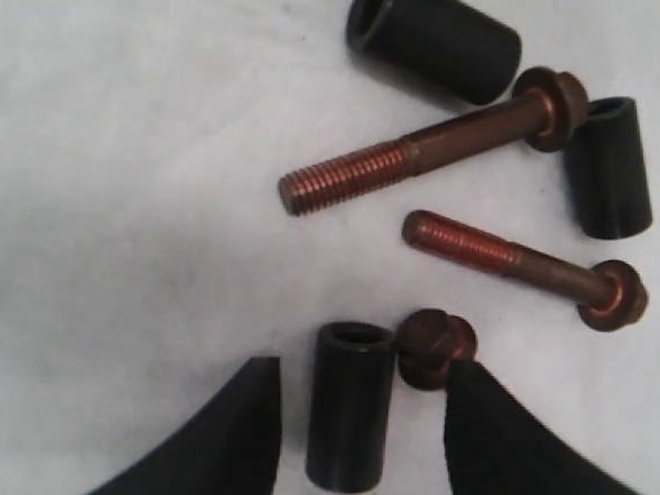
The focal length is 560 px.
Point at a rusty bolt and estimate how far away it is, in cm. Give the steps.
Pixel: (433, 337)
Opposite edges: (401, 375), (460, 318)
Size in the image = sqrt((460 - 401)**2 + (375 - 318)**2) = 82 px
Actual size ~ 1.8 cm
Distance = focal length * actual size / size in the image = 560 * 1.8 / 82 = 12.3 cm
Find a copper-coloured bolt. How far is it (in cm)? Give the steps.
Pixel: (548, 108)
Opposite edges: (301, 215), (584, 92)
Size in the image = sqrt((584 - 301)**2 + (215 - 92)**2) = 309 px
Actual size ~ 6.6 cm
Distance = focal length * actual size / size in the image = 560 * 6.6 / 309 = 12.0 cm
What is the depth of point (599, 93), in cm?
14.3
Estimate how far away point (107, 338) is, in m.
0.106
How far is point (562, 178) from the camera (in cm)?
14.3
